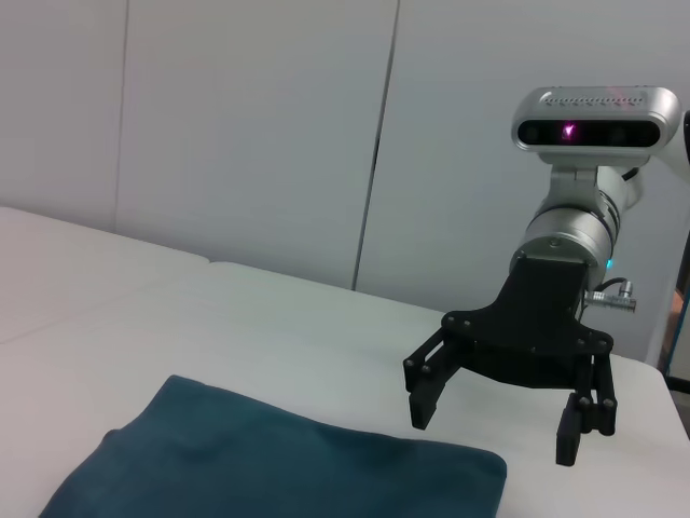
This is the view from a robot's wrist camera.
How far back from the lens is the grey panelled wall at (271, 130) in centimetres? Digits only.
88.0
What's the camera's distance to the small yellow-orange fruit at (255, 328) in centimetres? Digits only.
small yellow-orange fruit not found
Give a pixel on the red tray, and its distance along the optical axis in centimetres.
red tray not found
Say how far the spot at pixel (143, 391) is from the spot at pixel (397, 358). (in centimetres) Digits only.
25.9
Is the separation between the spot at pixel (589, 230) and the camera under 100 cm? Return a boolean.
true
